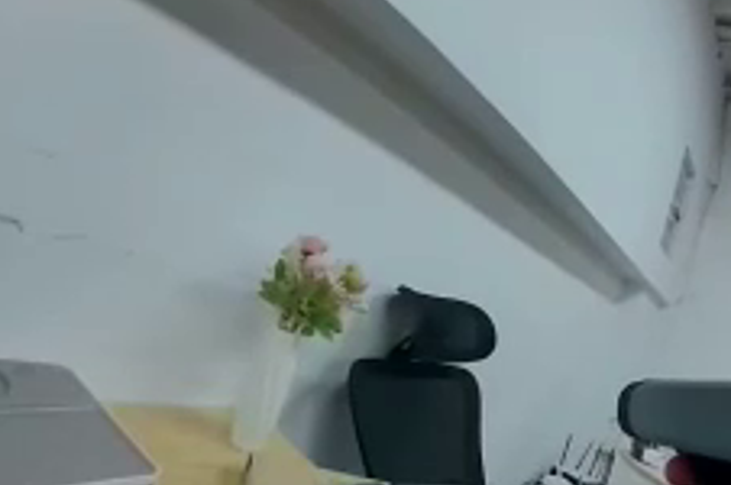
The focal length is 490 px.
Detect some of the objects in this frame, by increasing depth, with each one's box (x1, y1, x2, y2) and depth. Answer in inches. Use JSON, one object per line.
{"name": "pink flower bouquet", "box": [259, 236, 369, 340], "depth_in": 30.0}
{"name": "white flower vase", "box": [230, 317, 298, 453], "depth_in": 30.2}

